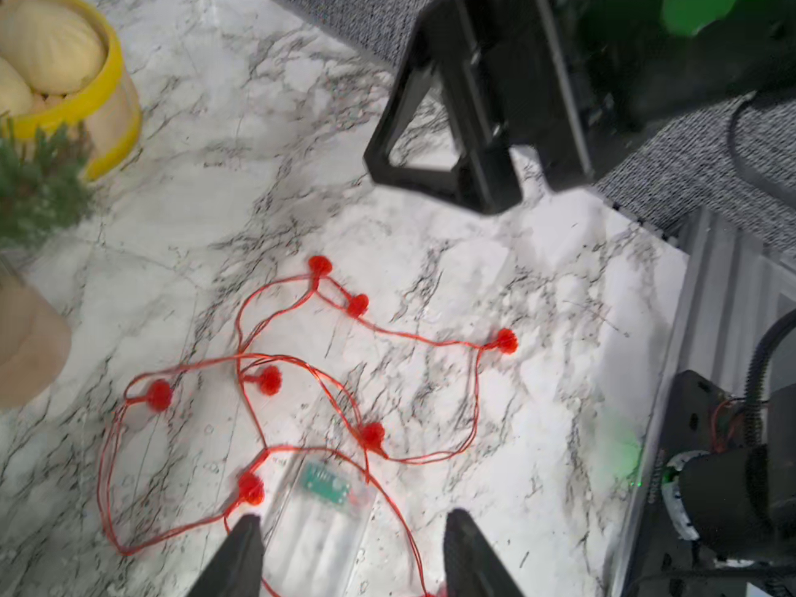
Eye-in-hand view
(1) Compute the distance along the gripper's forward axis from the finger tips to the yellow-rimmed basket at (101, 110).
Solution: About 27.6 cm
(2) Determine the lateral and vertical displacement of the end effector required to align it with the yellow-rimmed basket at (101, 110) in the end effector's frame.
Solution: Left 18.4 cm, up 6.6 cm
